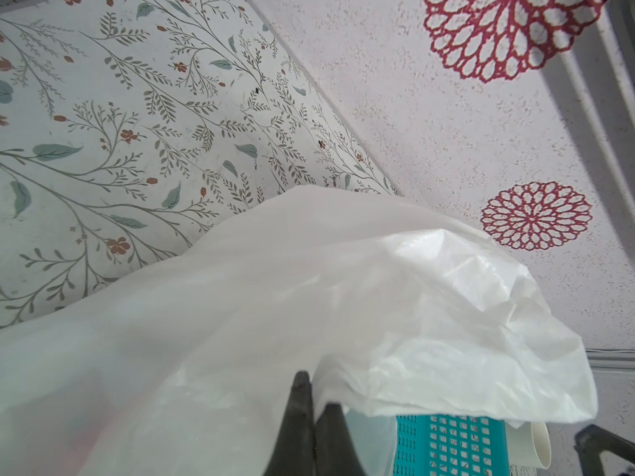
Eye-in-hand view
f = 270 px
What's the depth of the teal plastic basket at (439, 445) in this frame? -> Approx. 393 mm
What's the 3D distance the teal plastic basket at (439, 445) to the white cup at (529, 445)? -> Approx. 190 mm
